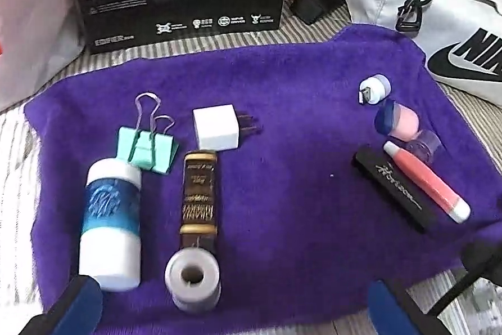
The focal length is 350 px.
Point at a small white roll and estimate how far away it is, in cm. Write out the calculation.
Location: (192, 270)
Edge pixels: (165, 282), (219, 278)
Size in pixels = √((219 - 165)² + (282 - 278)²) = 54 px
Actual size ≈ 2.8 cm
Depth = focal length × actual size / size in pixels = 350 × 2.8 / 54 = 18.1 cm
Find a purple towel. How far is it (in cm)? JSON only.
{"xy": [308, 232], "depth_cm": 22.4}
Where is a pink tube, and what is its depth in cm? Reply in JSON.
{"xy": [414, 169], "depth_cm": 24.4}
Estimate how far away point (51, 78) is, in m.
0.300
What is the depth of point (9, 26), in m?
0.205
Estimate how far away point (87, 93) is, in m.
0.253
